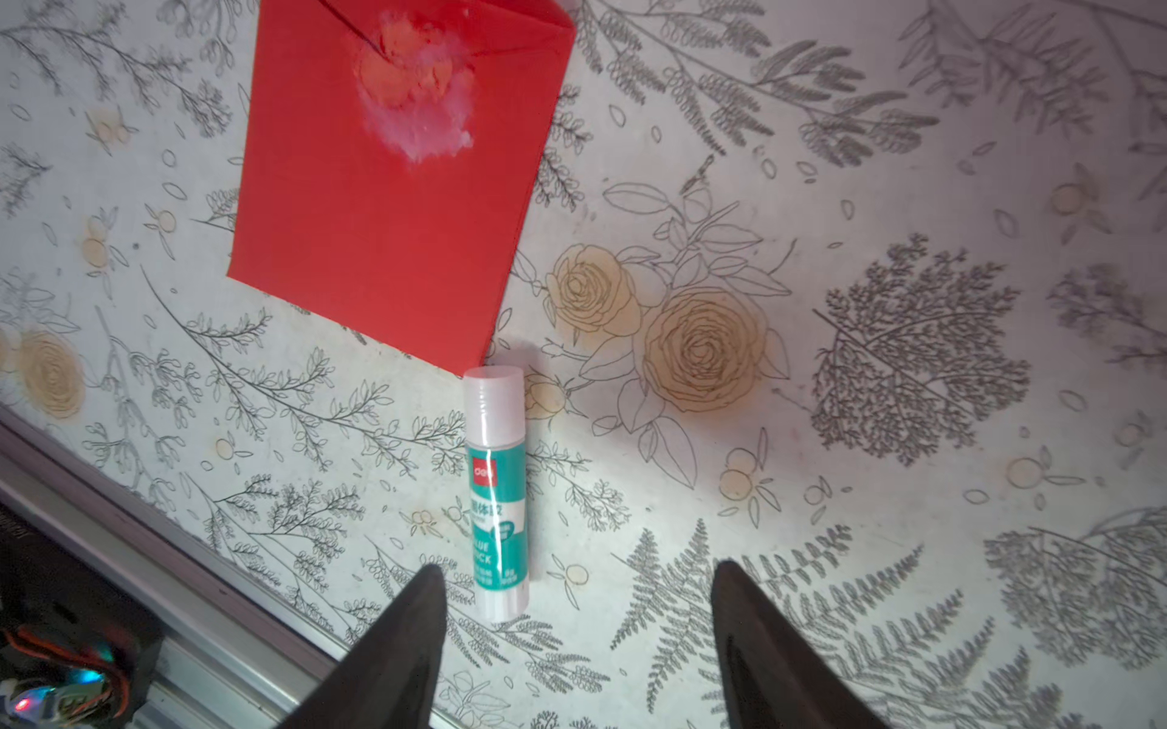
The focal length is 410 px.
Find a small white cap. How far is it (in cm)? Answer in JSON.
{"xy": [496, 414], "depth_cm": 12.7}
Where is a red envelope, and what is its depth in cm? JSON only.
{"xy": [403, 95], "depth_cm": 13.4}
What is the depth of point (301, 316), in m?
0.156
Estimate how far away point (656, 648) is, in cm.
14.7
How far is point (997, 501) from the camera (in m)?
0.118
